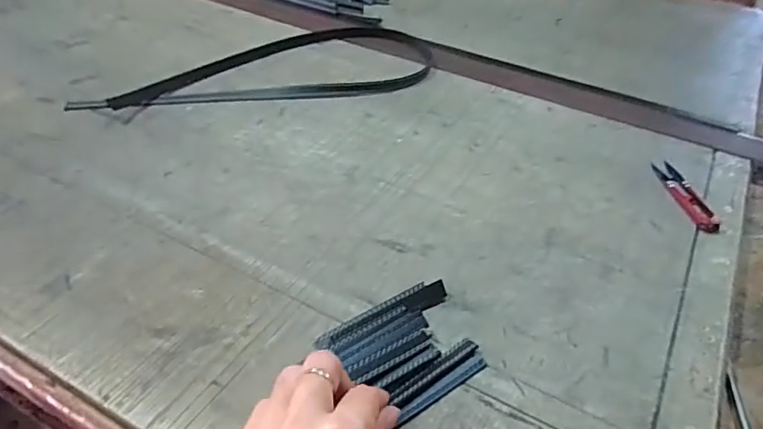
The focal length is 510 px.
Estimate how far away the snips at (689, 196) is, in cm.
47.4
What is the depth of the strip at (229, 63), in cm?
61.0
